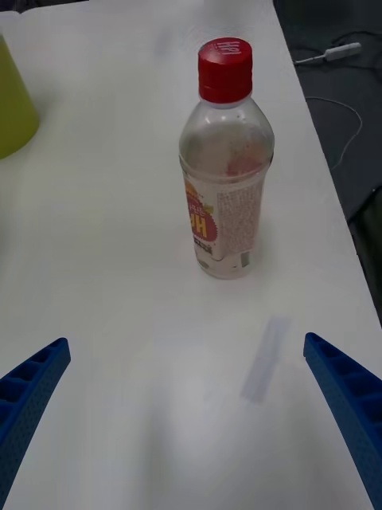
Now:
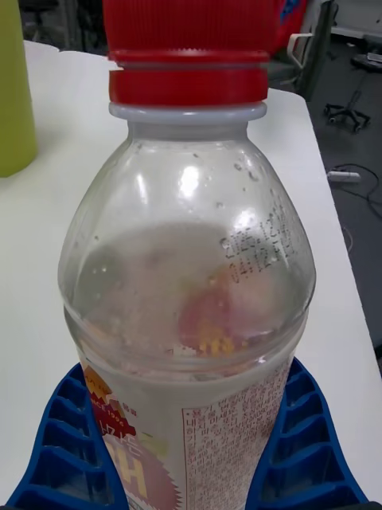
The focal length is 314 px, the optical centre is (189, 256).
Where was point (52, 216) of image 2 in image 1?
[69, 162]
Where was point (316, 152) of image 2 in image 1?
[280, 37]
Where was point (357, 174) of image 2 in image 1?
[358, 43]
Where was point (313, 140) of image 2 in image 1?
[277, 25]
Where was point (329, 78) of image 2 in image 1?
out of view
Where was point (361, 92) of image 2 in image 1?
out of view
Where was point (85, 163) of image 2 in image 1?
[79, 113]
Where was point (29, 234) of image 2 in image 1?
[58, 179]
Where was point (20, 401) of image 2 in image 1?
[91, 279]
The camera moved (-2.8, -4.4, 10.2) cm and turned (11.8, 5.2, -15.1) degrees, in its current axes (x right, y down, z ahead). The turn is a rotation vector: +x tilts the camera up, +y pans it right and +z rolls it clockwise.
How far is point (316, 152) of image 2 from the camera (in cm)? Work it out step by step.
Match in image 1: (280, 37)
Lens distortion: small
With the camera's turn undone = (280, 37) rotated by (-11.8, -5.2, 15.1) degrees = (282, 148)
Parallax in x = 282 - 316 = -34 px
Pixels from centre = 282 - 189 = 93 px
Depth = (focal length * move right - pixels from centre * move ahead) / parallax = (314 * (-2.8) - 93 * 10.2) / (-34) = (-879.2 - 948.6) / (-34) = -1827.8 / (-34) = 53.8 cm
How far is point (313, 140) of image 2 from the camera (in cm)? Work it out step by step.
Match in image 1: (277, 25)
Lens distortion: small
With the camera's turn undone = (277, 25) rotated by (-11.8, -5.2, 15.1) degrees = (281, 139)
Parallax in x = 281 - 313 = -32 px
Pixels from centre = 281 - 189 = 92 px
Depth = (focal length * move right - pixels from centre * move ahead) / parallax = (314 * (-2.8) - 92 * 10.2) / (-32) = (-879.2 - 938.4) / (-32) = -1817.6 / (-32) = 56.8 cm
